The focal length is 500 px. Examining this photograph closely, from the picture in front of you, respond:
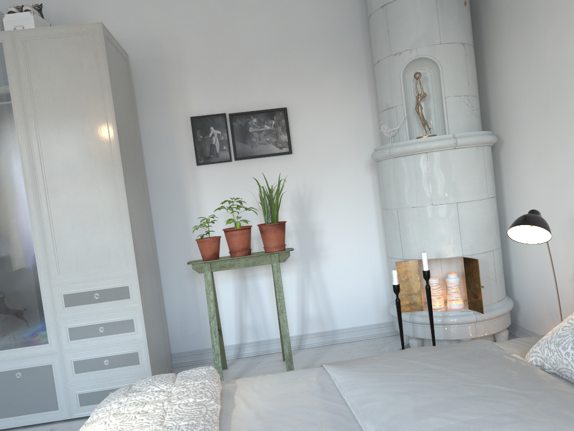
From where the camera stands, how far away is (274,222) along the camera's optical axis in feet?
10.2

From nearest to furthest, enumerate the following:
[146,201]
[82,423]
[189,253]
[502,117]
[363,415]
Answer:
[363,415]
[82,423]
[502,117]
[146,201]
[189,253]

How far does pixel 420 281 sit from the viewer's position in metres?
3.01

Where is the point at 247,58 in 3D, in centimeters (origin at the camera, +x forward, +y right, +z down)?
(352, -28, -118)

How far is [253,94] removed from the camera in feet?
11.6

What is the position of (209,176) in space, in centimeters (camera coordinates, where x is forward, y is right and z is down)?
(354, -55, -34)

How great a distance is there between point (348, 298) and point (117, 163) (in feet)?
6.18

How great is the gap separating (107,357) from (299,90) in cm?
217

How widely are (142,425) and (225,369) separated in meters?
2.20

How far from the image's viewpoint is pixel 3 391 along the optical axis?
109 inches

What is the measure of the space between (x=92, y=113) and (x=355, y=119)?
1.80 metres

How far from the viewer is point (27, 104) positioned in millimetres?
2708

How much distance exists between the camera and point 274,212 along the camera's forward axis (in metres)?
3.08

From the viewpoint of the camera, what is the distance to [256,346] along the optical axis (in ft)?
11.8

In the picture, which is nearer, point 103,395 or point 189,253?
point 103,395

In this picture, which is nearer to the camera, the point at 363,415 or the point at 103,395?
the point at 363,415

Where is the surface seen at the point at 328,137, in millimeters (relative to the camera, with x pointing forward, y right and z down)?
(3597, 298, -628)

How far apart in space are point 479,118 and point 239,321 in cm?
212

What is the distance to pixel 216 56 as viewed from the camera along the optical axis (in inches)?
138

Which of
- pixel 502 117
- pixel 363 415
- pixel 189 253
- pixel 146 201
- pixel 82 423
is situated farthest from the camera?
pixel 189 253

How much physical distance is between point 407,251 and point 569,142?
1.04 metres

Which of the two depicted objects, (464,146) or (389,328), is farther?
(389,328)

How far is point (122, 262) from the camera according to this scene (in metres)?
2.79
